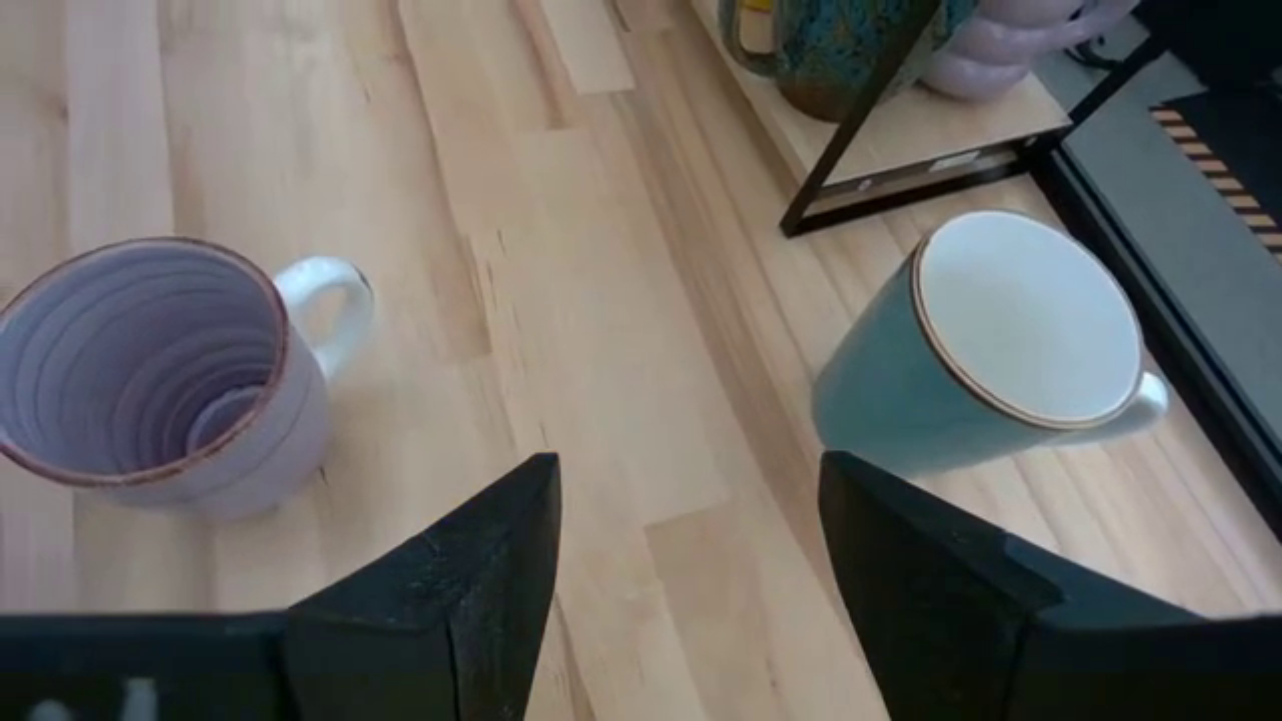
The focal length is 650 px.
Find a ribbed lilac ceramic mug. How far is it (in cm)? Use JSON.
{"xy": [151, 381], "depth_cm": 25.5}
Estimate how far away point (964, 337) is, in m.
0.240
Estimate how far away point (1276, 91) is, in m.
1.921
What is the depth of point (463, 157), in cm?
38.1
